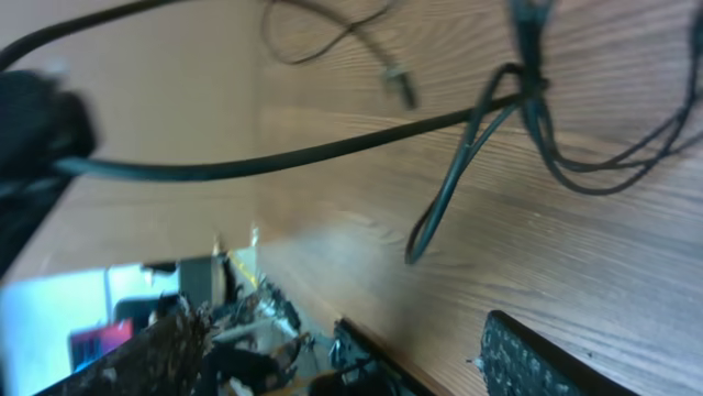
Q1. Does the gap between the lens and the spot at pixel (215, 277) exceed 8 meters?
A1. no

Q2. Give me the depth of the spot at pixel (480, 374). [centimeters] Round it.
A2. The spot at pixel (480, 374) appears at a camera distance of 43 centimeters.

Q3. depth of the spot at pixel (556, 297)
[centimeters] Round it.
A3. The range from the camera to the spot at pixel (556, 297) is 35 centimeters.

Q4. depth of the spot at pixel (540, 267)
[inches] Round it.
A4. Along the camera's viewing axis, the spot at pixel (540, 267) is 14 inches out.

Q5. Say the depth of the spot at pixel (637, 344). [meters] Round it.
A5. The distance between the lens and the spot at pixel (637, 344) is 0.30 meters.

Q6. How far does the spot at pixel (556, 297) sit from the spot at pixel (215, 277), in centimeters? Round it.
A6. The spot at pixel (215, 277) and the spot at pixel (556, 297) are 373 centimeters apart.

